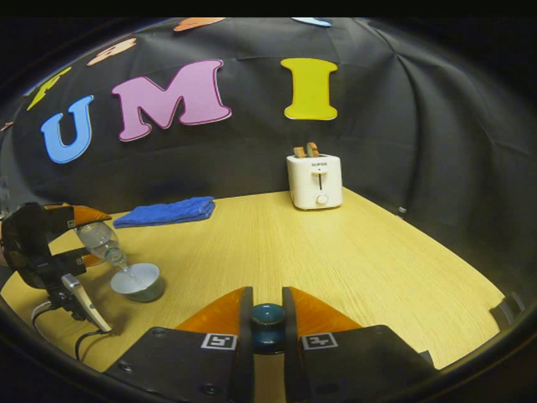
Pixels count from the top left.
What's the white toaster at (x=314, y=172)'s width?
5.4 inches.
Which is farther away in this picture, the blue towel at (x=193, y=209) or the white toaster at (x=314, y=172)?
The blue towel.
